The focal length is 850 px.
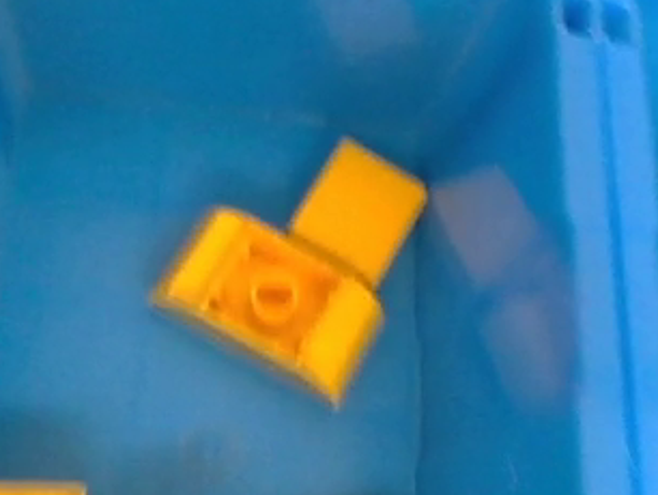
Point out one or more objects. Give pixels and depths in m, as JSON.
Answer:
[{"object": "divider", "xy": [579, 270], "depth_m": 0.169}]

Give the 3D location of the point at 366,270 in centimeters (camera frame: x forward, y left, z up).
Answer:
(26.2, -1.2, -0.7)

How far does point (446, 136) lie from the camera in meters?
0.26

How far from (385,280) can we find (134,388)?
8.4cm

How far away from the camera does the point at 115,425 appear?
248 millimetres

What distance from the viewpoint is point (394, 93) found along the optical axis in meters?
0.27

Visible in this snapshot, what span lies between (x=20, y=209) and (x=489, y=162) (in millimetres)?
139

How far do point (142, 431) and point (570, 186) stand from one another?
143 millimetres

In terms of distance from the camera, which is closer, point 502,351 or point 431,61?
point 502,351

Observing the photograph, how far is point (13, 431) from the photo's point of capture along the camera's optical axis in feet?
0.80

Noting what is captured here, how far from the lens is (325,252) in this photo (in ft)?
0.86

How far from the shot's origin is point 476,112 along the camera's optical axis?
23.8 centimetres

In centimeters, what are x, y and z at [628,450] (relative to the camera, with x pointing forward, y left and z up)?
(15.8, -5.9, -4.0)

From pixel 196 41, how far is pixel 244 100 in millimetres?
32

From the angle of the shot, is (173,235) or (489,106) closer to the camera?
(489,106)

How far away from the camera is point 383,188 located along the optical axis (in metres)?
0.27

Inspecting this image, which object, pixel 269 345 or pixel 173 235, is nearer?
pixel 269 345

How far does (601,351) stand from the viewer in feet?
0.54
